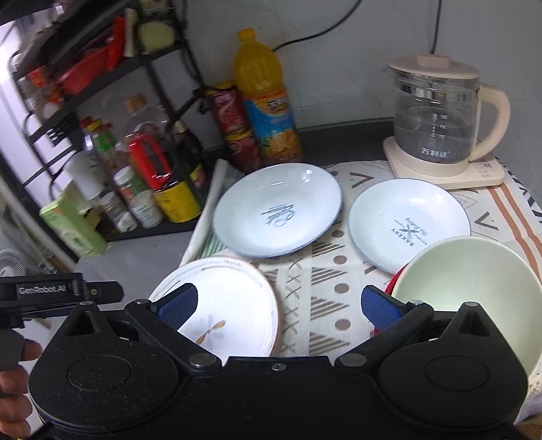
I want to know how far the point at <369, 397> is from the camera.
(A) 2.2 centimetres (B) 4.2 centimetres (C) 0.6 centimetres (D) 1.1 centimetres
(B) 4.2 centimetres
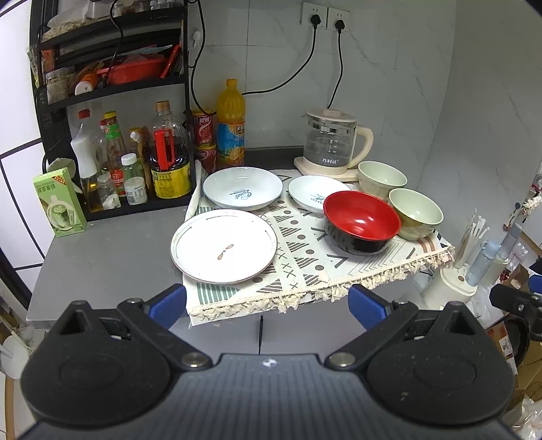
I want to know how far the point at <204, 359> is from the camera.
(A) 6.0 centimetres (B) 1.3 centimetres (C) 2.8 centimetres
(A) 6.0 centimetres
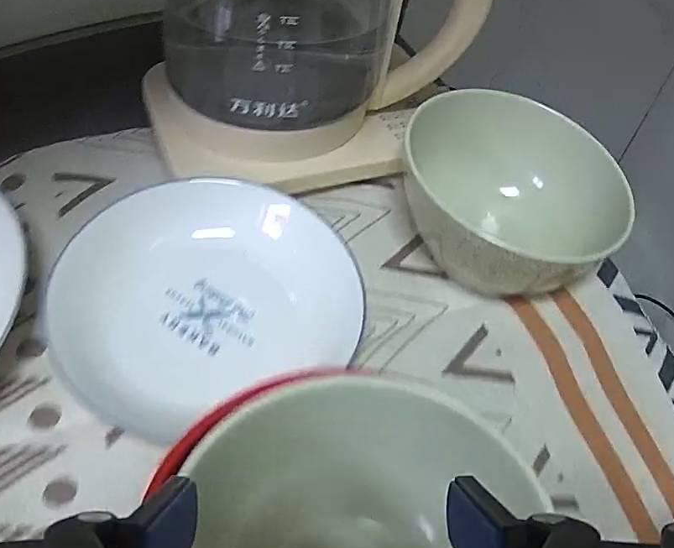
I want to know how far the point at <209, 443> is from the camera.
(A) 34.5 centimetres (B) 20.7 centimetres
(B) 20.7 centimetres
